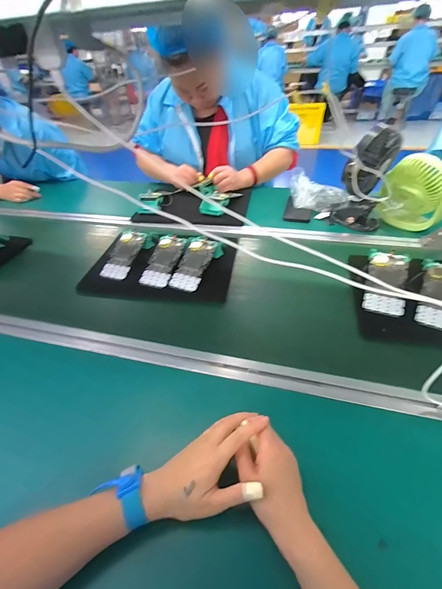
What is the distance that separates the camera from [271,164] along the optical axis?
1035 mm

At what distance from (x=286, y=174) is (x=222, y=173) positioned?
257 millimetres

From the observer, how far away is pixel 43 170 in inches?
48.21

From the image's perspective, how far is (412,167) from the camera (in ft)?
2.255

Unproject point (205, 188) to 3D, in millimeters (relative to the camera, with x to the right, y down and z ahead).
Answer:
(-50, -352, 947)

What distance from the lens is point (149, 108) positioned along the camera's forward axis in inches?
43.03

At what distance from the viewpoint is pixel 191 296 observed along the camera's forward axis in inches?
24.96

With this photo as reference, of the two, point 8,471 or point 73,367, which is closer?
point 73,367

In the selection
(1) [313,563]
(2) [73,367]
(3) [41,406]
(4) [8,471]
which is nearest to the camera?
(1) [313,563]

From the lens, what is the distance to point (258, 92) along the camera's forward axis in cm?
96.2

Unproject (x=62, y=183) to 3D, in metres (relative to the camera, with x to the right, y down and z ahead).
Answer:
(-0.609, -0.427, 1.093)

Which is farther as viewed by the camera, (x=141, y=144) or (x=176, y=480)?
(x=141, y=144)

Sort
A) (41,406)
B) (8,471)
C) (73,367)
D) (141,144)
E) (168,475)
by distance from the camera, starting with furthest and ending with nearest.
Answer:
(141,144), (8,471), (41,406), (73,367), (168,475)

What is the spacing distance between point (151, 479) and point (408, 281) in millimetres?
588

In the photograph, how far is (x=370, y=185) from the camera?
0.748m

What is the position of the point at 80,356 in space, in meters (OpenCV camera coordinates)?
(-0.290, 0.129, 0.584)

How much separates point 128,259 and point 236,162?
0.562 m

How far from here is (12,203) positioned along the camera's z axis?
3.281 ft

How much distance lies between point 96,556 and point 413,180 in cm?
91.2

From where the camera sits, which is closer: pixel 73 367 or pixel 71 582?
pixel 71 582

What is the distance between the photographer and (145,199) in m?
0.877

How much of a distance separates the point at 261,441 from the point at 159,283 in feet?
1.367

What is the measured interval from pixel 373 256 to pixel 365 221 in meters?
0.278
